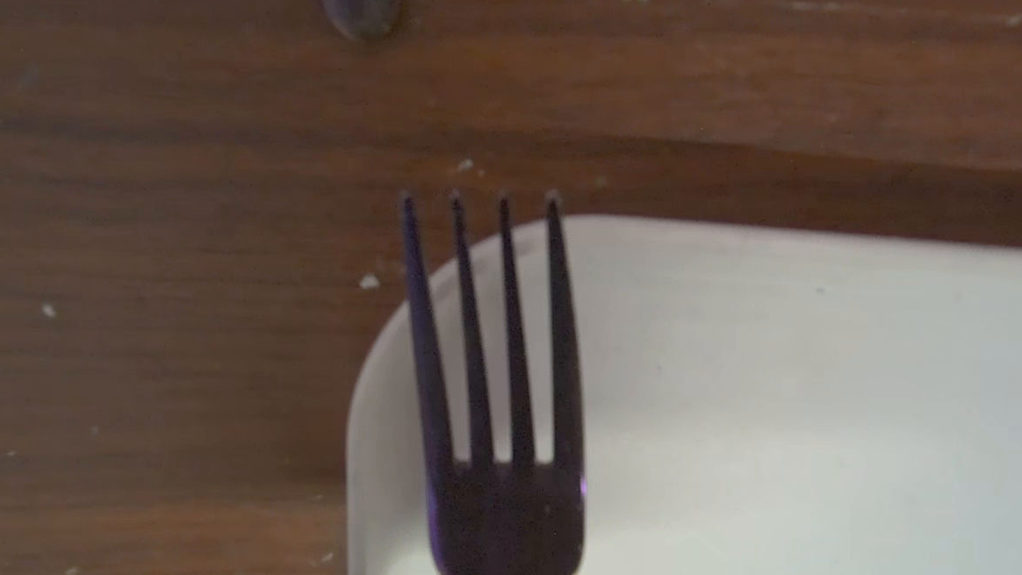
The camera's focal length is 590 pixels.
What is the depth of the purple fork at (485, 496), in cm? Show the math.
True span ≈ 2.4 cm
Edge pixels: (428, 502), (584, 487)
Apparent span = √((584 - 428)² + (502 - 487)²) = 157 px
Distance = focal length · true span / apparent span = 590 · 2.4 / 157 = 9.0 cm
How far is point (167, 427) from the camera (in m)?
0.104
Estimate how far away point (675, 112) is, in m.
0.094
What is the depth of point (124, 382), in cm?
10.1
